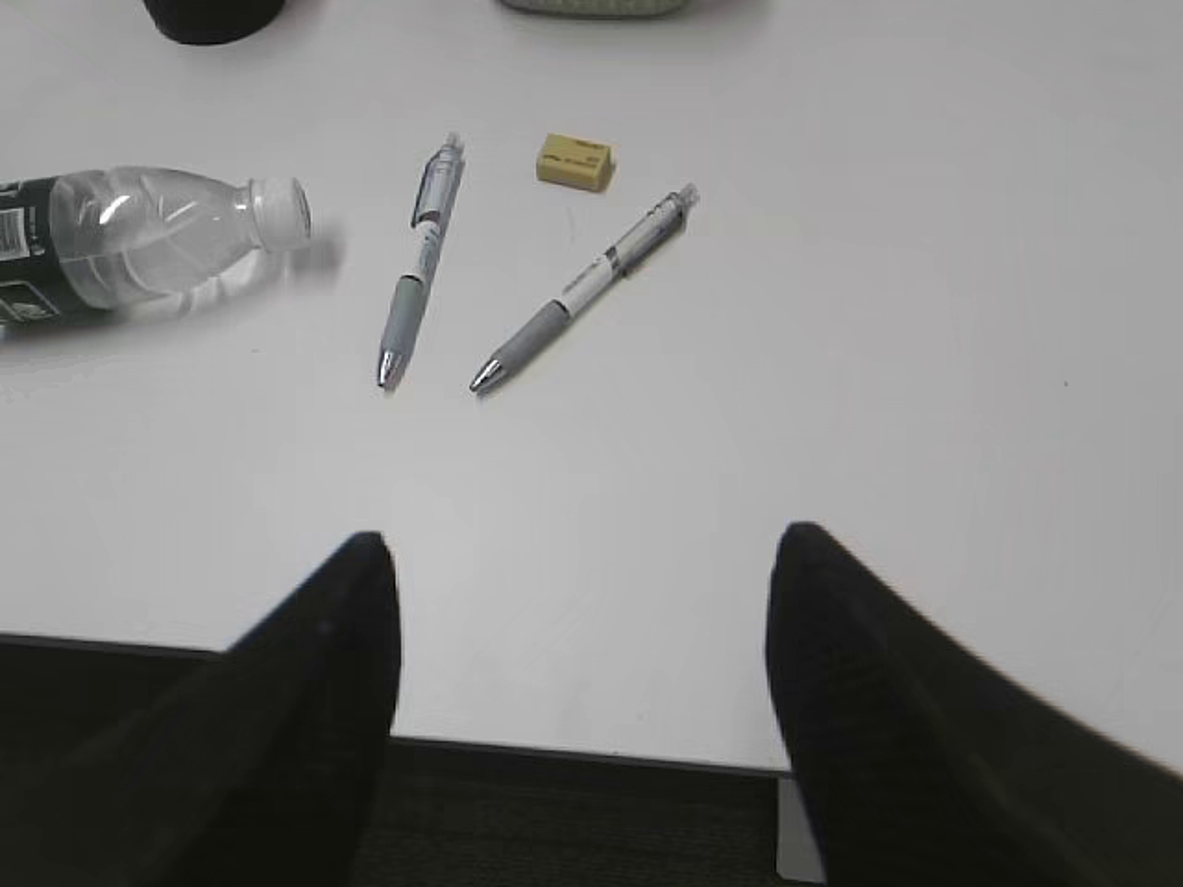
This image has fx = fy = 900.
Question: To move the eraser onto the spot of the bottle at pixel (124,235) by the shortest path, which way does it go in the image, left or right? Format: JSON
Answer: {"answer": "left"}

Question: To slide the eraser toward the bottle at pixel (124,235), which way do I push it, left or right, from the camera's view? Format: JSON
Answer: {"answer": "left"}

